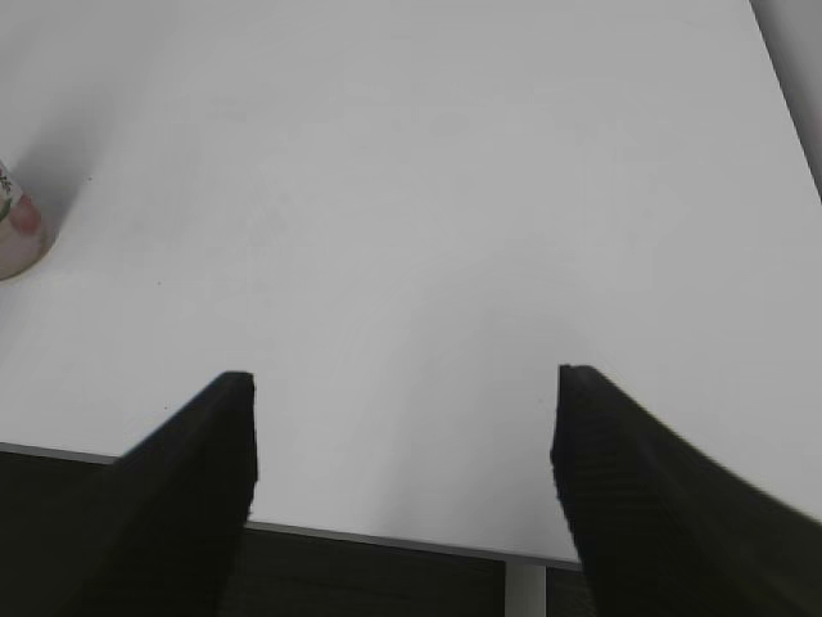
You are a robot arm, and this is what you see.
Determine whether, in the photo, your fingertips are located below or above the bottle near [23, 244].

below

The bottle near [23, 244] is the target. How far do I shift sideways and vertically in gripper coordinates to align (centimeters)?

left by 23 cm, then down by 7 cm

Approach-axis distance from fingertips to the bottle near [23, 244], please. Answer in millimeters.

274 mm

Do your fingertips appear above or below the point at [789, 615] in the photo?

above

